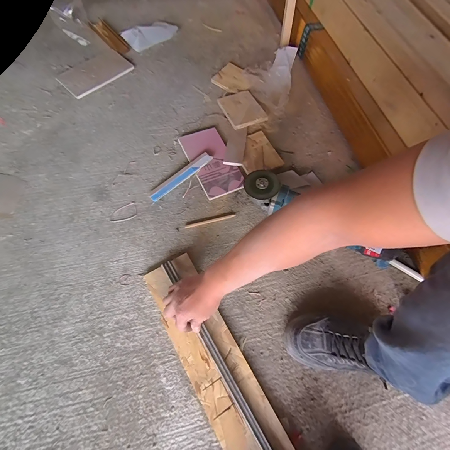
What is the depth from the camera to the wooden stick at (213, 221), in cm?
58.4
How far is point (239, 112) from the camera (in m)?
0.712
